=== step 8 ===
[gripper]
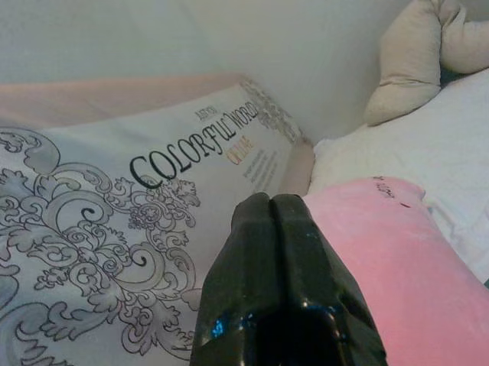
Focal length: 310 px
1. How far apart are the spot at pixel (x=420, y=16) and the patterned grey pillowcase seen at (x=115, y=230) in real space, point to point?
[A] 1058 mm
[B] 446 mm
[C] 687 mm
A
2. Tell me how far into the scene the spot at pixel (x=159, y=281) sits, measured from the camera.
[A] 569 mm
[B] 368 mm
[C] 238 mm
B
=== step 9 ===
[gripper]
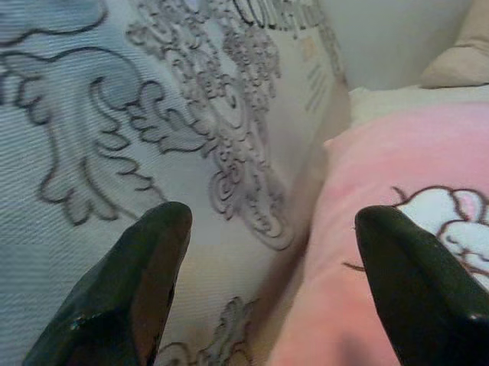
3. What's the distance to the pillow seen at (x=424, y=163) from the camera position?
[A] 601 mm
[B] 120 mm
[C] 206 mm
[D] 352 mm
C
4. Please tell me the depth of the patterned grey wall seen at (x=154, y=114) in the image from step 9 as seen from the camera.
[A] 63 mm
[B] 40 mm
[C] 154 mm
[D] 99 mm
C
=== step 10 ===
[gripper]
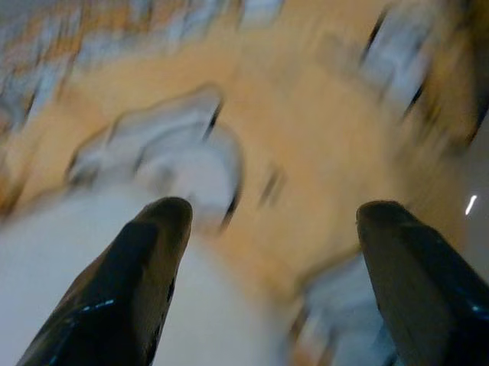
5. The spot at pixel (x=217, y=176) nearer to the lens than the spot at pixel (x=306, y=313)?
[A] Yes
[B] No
B
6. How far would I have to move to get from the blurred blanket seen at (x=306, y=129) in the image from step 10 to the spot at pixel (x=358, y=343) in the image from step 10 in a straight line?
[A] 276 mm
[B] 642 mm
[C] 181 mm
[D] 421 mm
C
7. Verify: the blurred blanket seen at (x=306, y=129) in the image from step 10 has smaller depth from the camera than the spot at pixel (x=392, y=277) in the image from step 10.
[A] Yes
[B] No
B
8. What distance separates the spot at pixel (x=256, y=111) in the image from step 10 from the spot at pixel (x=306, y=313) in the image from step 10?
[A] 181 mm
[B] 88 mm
A
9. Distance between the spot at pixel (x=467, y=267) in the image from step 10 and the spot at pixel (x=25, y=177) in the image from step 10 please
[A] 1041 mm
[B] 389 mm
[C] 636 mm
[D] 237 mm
B
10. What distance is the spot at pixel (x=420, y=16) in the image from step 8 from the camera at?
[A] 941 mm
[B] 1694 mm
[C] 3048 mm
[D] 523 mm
A
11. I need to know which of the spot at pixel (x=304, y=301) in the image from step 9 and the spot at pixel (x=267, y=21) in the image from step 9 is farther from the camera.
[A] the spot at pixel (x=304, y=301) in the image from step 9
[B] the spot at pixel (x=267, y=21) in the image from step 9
B
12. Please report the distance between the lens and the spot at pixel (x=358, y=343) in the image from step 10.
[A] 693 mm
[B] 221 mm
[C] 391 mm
B
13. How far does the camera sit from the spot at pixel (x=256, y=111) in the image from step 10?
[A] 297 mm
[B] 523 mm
A
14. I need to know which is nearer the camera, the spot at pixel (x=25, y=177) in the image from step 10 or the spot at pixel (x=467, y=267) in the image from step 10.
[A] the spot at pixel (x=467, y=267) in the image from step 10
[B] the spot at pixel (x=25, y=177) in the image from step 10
A
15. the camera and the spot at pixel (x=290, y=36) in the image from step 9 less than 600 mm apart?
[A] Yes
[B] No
A
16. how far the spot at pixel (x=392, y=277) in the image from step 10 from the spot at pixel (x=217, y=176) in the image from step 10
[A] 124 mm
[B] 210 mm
B
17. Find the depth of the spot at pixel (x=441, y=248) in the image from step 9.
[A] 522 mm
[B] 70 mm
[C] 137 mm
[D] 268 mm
B
